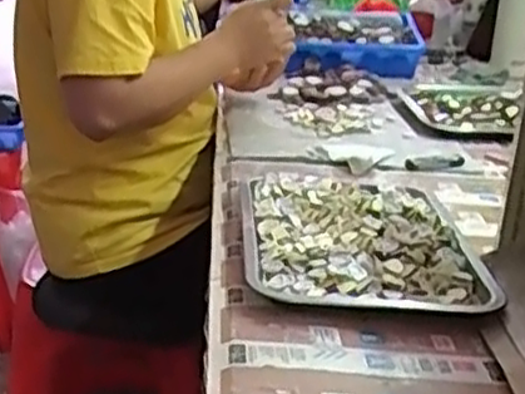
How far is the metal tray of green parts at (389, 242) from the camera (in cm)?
82.1
